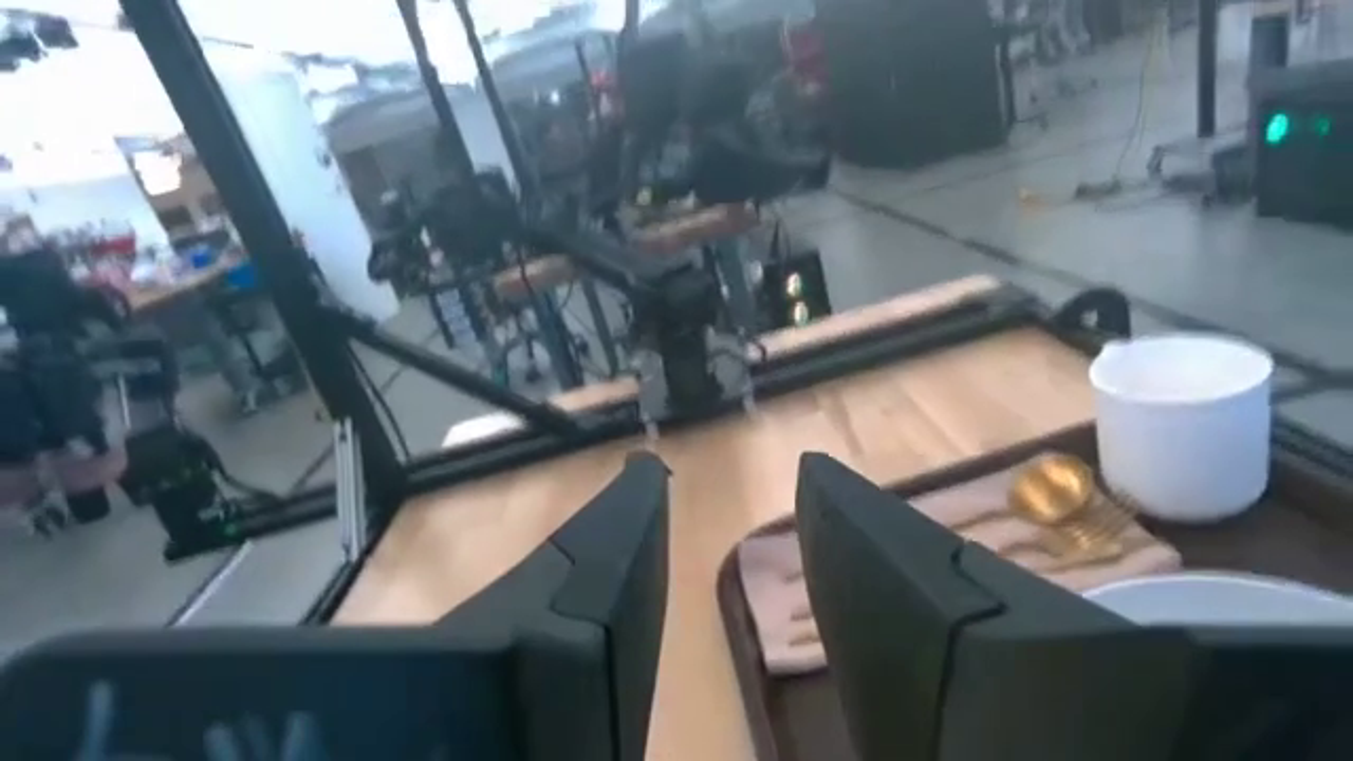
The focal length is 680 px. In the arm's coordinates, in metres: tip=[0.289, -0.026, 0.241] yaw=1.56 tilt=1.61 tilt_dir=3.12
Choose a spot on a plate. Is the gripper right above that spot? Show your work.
Plate: at (1176, 599)
Going straight down, the gripper lands: below the image
Error right in the image ≈ 0.157 m
Error up in the image ≈ 0.137 m
Image right, in the arm's axes = (cos(yaw), sin(yaw)) = (cos(1.56), sin(1.56)) = (0.011, 1.000)
Image up, in the arm's axes = (-sin(yaw), cos(yaw)) = (-1.000, 0.011)
Move = error right · image right + error up · image up = 0.157 · (0.011, 1.000) + 0.137 · (-1.000, 0.011) = (-0.135, 0.159) m
Goal = tip + move = (0.289, -0.026) + (-0.135, 0.159) = (0.154, 0.133) m
Distance to move = √((-0.135)² + 0.159²) = 0.209 m
Lined up (within 0.02 m)? 0.209 ≥ 0.02, so no
